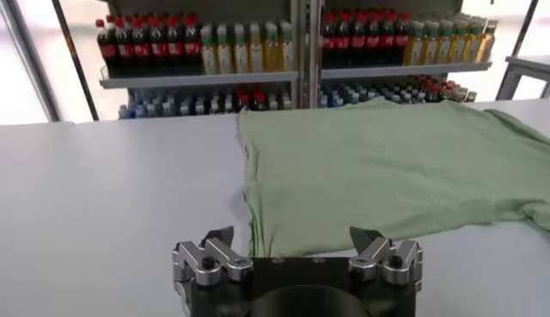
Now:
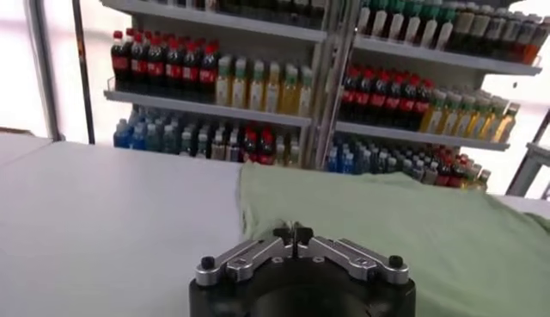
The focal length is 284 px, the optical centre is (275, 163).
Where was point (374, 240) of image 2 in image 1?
[352, 149]
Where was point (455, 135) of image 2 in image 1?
[437, 63]
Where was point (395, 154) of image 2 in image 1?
[383, 92]
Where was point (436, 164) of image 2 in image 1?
[424, 94]
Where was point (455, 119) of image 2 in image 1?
[435, 46]
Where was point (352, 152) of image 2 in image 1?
[342, 97]
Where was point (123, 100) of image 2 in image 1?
[119, 86]
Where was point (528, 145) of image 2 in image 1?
[507, 58]
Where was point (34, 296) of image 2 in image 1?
[107, 214]
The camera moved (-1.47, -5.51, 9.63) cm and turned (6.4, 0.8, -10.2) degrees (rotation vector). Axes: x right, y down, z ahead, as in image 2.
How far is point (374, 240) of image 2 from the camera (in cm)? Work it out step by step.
Match in image 1: (352, 149)
Lens distortion: small
Without the rotation = (352, 149) rotated by (-6.4, -0.8, 10.2) degrees = (346, 194)
Parallax in y = 194 − 240 = -46 px
Pixels from centre = 194 − 163 = 31 px
Depth = (focal length × move down − pixels from centre × move ahead) ÷ parallax = (284 × (-5.51) − 31 × 9.63) ÷ (-46) = (-1564.84 − 298.53) ÷ (-46) = -1863.37 ÷ (-46) = 40.5 cm
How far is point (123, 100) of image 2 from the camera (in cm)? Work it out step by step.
Match in image 1: (119, 86)
Lens distortion: small
Without the rotation = (119, 86) rotated by (-6.4, -0.8, 10.2) degrees = (131, 93)
Parallax in x = 131 − 123 = 8 px, too small to triangulate
Depth ≈ 119.4 cm
